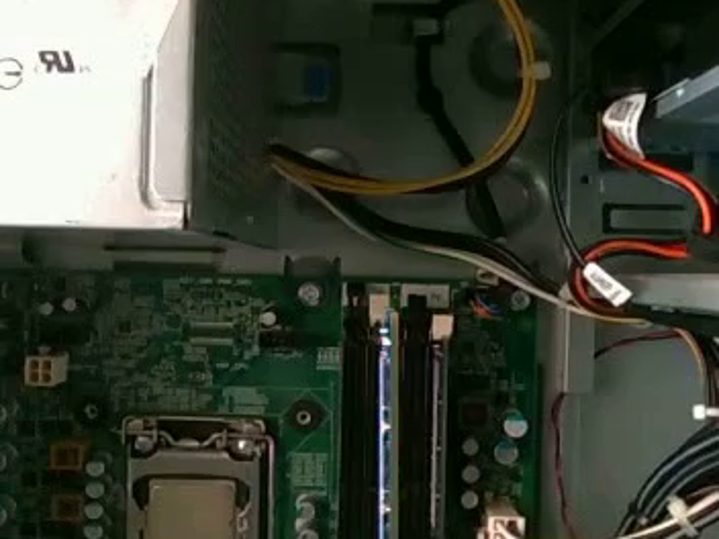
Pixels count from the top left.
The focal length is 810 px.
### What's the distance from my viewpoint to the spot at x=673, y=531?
227 mm

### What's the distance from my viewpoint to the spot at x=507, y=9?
226 mm

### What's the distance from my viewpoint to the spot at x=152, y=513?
276 mm

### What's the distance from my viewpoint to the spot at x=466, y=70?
293 mm

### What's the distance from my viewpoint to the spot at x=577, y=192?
287 mm

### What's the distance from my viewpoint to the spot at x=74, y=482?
280 mm

